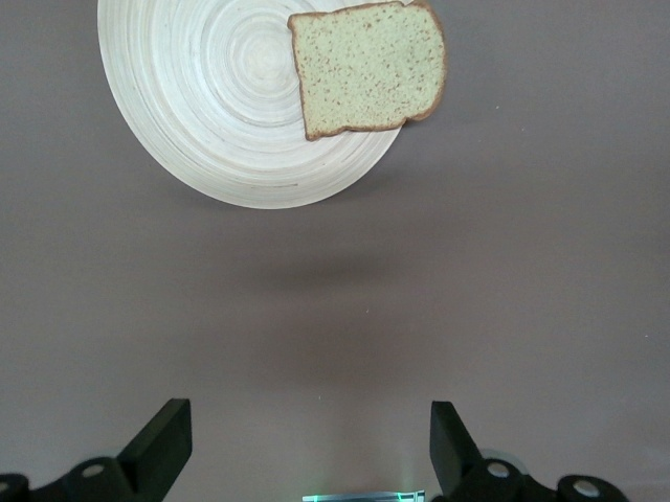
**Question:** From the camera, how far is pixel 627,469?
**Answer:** approximately 63.7cm

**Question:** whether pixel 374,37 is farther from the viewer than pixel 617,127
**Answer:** no

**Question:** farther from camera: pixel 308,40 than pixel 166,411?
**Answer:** yes

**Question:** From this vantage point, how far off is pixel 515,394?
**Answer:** approximately 57.9cm

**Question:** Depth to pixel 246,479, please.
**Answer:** approximately 61.8cm

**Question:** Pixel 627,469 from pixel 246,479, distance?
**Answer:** approximately 59.9cm

